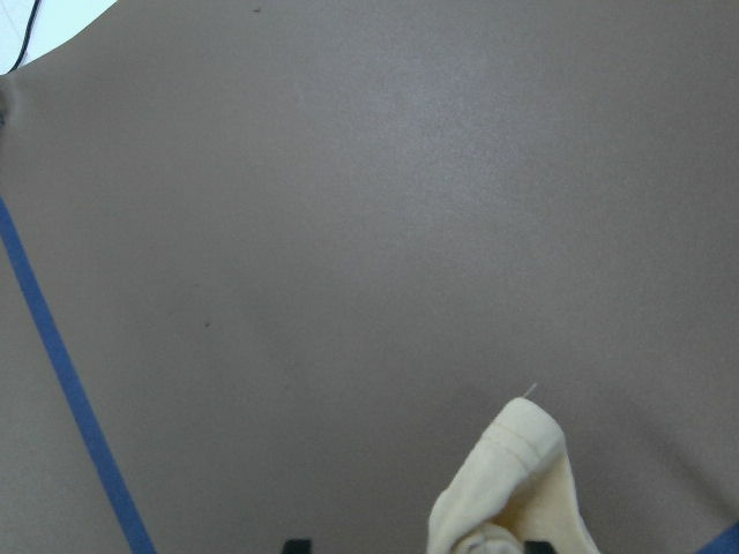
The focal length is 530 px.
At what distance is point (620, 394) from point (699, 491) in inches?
1.57

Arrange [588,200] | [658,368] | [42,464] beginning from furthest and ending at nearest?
1. [42,464]
2. [588,200]
3. [658,368]

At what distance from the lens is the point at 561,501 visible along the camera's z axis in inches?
7.02

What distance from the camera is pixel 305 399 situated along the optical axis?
23.0 centimetres

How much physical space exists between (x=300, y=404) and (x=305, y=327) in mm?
34

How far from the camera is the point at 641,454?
193 millimetres

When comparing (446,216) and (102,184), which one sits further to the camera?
(102,184)

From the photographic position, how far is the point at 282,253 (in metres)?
0.253

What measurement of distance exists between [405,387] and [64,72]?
281mm

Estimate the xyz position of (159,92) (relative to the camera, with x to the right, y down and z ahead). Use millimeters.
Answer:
(-118, -102, 299)

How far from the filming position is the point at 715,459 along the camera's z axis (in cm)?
18.6

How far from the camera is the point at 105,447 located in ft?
0.815

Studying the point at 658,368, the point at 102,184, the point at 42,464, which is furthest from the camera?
the point at 102,184

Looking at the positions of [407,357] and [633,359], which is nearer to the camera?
[633,359]

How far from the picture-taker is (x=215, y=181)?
274 millimetres

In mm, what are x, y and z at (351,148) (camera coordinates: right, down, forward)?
(-9, -62, 259)

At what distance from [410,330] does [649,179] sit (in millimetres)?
116

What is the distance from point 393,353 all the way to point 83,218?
0.614 ft

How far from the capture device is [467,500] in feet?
0.572

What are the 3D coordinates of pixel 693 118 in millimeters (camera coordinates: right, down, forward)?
(134, -65, 221)

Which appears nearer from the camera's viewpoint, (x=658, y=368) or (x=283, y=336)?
(x=658, y=368)

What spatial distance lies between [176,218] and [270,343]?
0.284 ft

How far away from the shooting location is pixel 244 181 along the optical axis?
269mm
